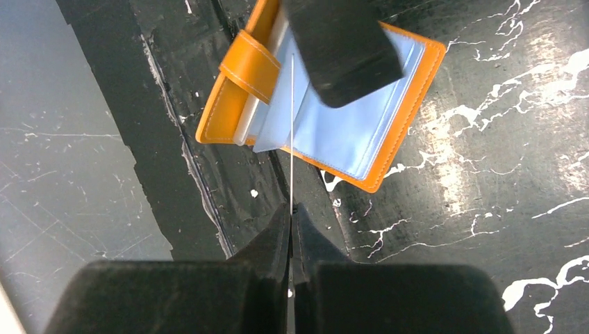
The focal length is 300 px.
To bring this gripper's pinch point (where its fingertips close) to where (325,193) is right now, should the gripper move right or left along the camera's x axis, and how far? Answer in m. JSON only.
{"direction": "right", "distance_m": 0.025}

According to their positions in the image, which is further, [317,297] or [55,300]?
[55,300]

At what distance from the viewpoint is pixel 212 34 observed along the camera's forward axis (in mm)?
228

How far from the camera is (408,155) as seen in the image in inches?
8.41

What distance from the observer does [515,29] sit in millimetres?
185

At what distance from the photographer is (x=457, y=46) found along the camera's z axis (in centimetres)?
19.3

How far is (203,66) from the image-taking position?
23.3 centimetres

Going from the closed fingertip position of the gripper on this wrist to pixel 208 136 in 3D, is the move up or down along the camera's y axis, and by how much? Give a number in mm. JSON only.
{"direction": "up", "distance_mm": 36}

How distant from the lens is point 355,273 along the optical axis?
3.3 cm

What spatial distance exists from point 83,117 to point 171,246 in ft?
0.445

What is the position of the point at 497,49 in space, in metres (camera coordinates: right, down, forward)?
(0.129, -0.076, 0.189)

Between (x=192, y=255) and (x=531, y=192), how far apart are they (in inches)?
10.44

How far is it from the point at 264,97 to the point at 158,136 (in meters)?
0.137

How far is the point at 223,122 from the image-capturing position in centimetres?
15.9

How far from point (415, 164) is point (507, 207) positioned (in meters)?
0.069

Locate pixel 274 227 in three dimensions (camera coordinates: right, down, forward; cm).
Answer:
(-0.8, 2.0, 10.8)

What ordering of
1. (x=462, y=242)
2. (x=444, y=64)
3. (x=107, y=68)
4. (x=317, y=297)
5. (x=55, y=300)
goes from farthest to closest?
(x=55, y=300) → (x=107, y=68) → (x=462, y=242) → (x=444, y=64) → (x=317, y=297)

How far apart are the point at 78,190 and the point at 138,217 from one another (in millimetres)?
66

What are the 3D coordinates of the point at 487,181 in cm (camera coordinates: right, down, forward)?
(13.4, 0.8, 20.7)

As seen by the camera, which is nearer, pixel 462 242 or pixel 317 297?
pixel 317 297

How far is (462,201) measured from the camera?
0.213 meters

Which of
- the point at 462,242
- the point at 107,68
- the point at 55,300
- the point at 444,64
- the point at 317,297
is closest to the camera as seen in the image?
the point at 317,297

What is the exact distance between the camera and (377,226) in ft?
0.750

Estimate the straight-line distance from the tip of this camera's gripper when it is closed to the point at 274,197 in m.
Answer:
0.096

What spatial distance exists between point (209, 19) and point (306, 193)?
0.497 feet

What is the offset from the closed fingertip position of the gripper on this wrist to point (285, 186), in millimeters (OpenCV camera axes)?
(-6, -6, 93)

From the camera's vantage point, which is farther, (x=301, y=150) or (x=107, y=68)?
(x=107, y=68)
